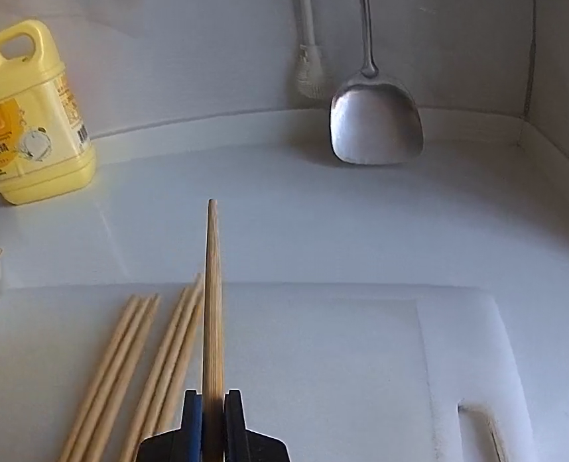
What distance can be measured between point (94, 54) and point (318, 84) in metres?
0.26

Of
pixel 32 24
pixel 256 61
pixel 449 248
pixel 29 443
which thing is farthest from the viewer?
pixel 256 61

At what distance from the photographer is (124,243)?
0.35 m

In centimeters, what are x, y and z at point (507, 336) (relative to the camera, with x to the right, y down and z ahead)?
(14.6, 5.9, 22.9)

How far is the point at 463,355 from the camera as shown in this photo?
0.22 metres

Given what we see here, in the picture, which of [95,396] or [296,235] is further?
[296,235]

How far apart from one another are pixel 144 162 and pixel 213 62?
15.1cm

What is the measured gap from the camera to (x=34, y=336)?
0.825ft

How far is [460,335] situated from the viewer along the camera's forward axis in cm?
23.2

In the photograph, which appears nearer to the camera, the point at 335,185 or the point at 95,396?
the point at 95,396

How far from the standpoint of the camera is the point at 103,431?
0.18 m

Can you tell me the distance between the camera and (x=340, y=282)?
0.29 m

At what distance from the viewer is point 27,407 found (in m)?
0.20

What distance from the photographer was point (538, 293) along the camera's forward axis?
26.9cm

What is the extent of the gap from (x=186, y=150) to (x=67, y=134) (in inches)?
5.76

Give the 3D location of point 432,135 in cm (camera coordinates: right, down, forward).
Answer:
(18.4, -12.3, 47.5)

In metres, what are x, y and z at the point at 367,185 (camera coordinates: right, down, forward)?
(0.080, -0.046, 0.391)

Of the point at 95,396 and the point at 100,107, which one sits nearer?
the point at 95,396

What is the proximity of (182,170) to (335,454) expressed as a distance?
0.35m

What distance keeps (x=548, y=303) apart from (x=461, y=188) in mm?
155

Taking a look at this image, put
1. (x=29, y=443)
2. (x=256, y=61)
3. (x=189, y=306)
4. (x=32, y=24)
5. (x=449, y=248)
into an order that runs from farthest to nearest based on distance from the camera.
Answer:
(x=256, y=61)
(x=32, y=24)
(x=449, y=248)
(x=189, y=306)
(x=29, y=443)

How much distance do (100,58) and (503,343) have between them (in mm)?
492

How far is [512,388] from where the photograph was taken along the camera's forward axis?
19.9 cm
